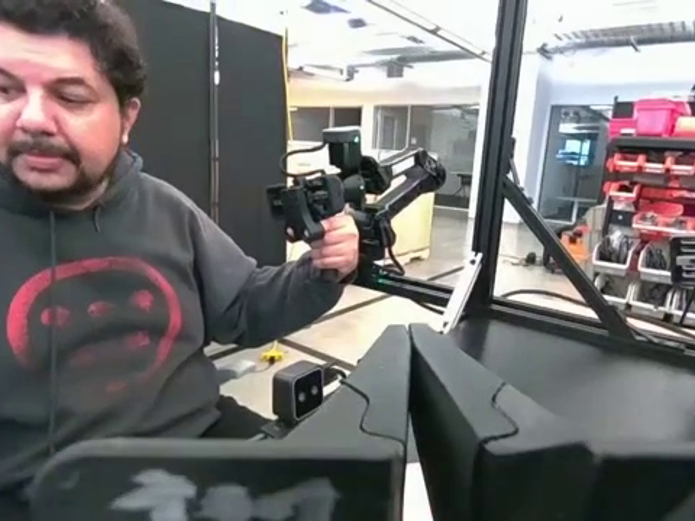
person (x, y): [67, 275]
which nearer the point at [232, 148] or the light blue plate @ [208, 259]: Light blue plate not found.
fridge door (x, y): No fridge door visible.
